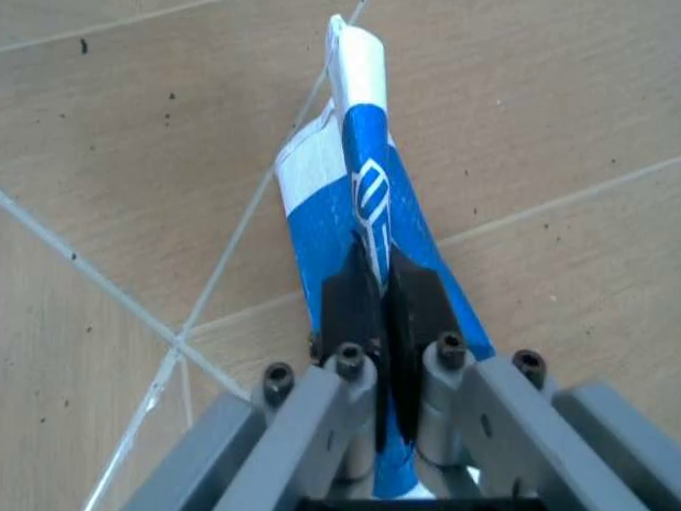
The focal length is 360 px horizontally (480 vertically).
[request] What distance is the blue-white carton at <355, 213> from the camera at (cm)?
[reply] 12.6 cm
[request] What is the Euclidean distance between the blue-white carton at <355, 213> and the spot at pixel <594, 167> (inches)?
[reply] 5.8 in
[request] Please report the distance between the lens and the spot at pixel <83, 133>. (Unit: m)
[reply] 0.183 m
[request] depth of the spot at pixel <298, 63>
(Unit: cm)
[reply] 20.1 cm
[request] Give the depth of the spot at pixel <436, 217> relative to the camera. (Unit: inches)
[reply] 7.0 in
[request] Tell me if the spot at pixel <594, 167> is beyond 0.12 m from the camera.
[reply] yes
